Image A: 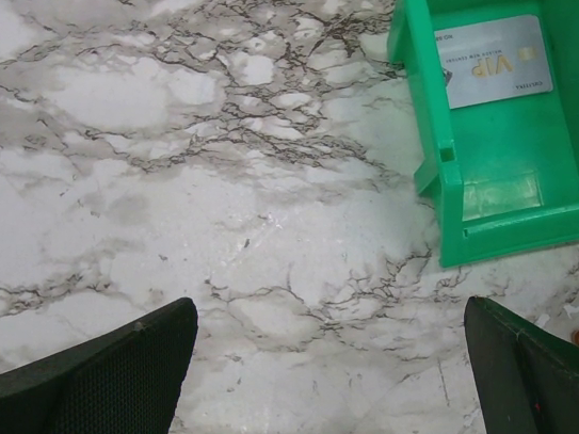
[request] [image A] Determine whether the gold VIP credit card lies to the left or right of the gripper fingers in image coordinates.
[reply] Right
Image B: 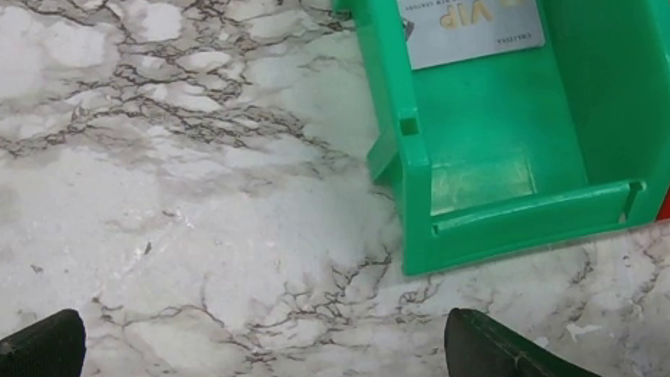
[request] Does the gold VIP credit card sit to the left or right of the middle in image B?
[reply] Right
